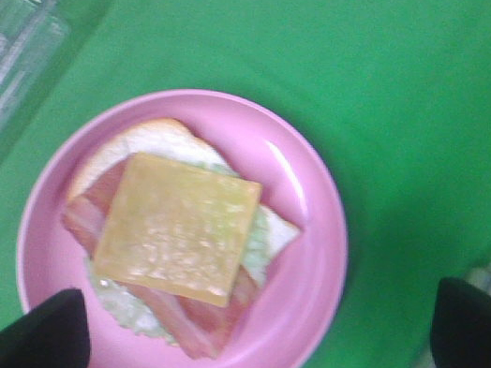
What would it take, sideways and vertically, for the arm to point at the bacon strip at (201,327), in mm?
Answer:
For a straight-on approach to the bacon strip at (201,327), shift the end effector 30 millimetres left and 109 millimetres down.
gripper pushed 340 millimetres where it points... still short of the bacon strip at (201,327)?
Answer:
no
